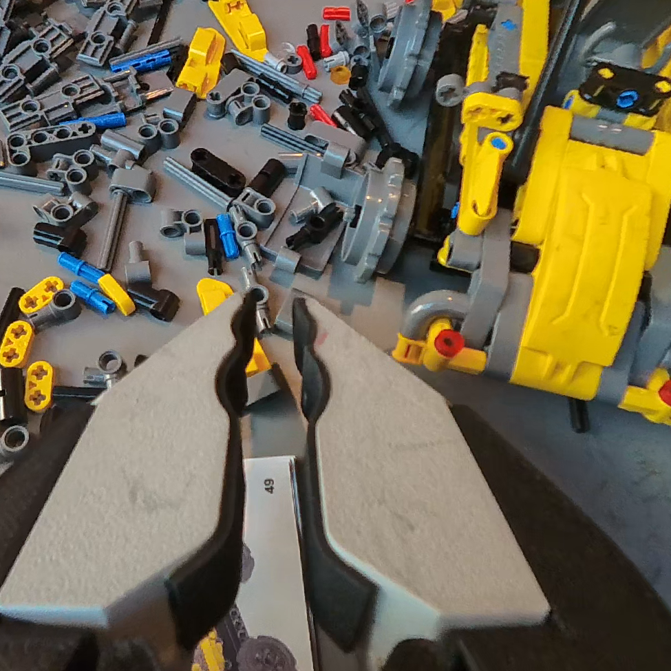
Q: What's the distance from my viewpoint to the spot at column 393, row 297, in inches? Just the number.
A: 7.7
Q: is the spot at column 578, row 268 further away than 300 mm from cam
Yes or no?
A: No
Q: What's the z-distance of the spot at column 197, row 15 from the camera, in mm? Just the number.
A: 238
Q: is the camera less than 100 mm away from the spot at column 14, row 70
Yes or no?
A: No
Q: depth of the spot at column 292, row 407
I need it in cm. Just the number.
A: 17.4
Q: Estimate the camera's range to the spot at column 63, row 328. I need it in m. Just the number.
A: 0.171
